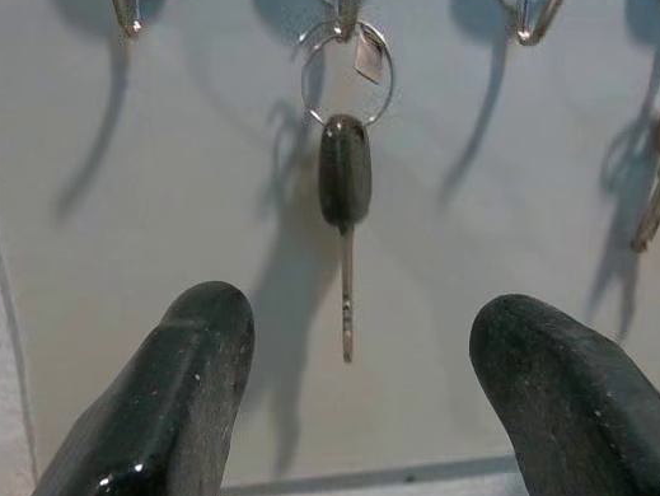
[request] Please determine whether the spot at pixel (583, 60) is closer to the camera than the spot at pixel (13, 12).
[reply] No.
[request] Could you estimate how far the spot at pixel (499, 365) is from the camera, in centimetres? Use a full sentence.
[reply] From the viewpoint of this photo, the spot at pixel (499, 365) is 9.4 centimetres away.
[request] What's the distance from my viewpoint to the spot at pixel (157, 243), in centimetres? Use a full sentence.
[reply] The spot at pixel (157, 243) lies at roughly 17.2 centimetres from the camera.
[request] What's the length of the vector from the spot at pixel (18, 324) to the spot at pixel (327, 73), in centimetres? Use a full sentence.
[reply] The actual distance between the spot at pixel (18, 324) and the spot at pixel (327, 73) is close to 13.4 centimetres.
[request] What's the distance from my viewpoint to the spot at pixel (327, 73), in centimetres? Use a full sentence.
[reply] The distance between the lens and the spot at pixel (327, 73) is 16.6 centimetres.
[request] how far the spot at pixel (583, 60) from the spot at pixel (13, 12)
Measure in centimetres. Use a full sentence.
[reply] Measured point to point, the spot at pixel (583, 60) and the spot at pixel (13, 12) are 17.9 centimetres apart.
